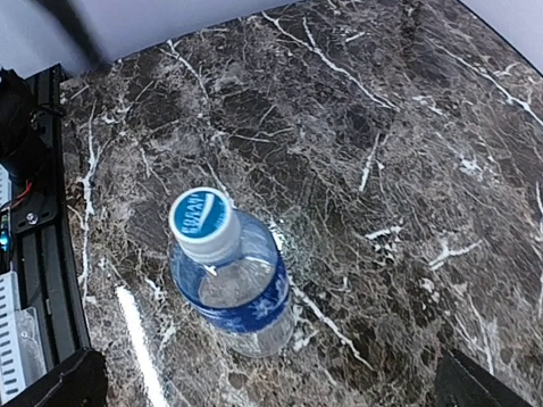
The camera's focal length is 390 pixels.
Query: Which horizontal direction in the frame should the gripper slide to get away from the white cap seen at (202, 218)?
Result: right
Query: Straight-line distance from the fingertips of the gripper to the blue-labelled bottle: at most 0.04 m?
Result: no
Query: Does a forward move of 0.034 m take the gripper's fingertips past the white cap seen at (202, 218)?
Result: no
